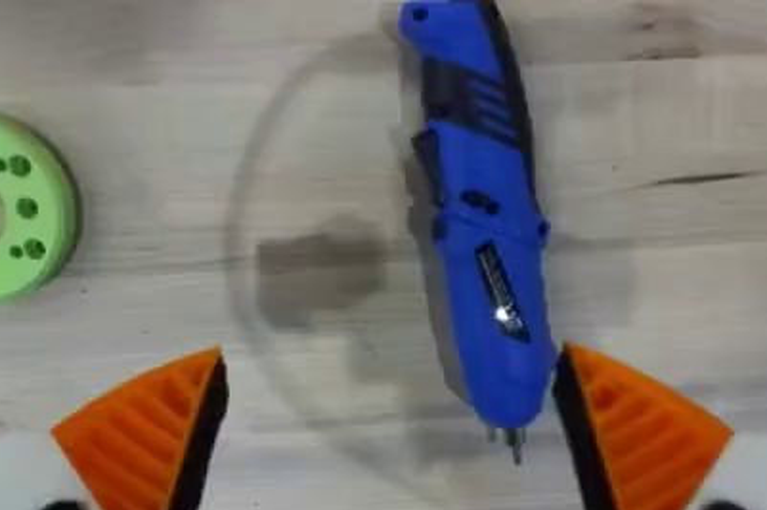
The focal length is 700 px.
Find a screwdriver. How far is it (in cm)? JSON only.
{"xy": [479, 287], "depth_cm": 32.3}
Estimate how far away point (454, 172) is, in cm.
31.5
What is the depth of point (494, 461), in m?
0.392
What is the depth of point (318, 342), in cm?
37.0
